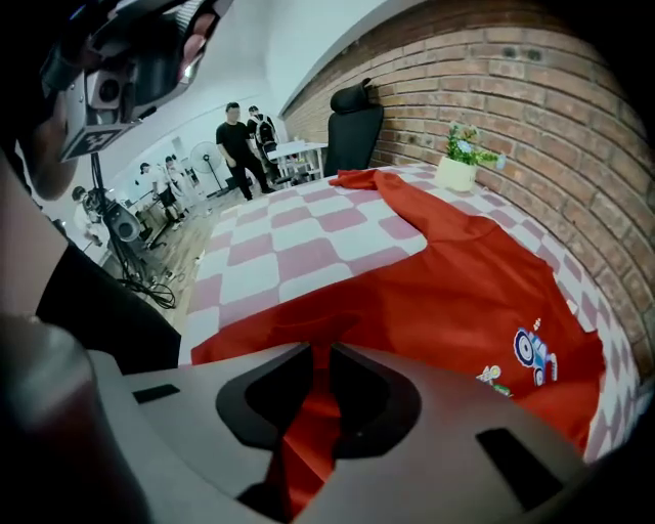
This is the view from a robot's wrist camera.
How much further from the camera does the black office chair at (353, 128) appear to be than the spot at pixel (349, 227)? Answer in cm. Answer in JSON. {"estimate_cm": 41.0}
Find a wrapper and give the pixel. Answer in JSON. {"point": null}
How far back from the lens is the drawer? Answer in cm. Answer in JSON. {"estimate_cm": null}
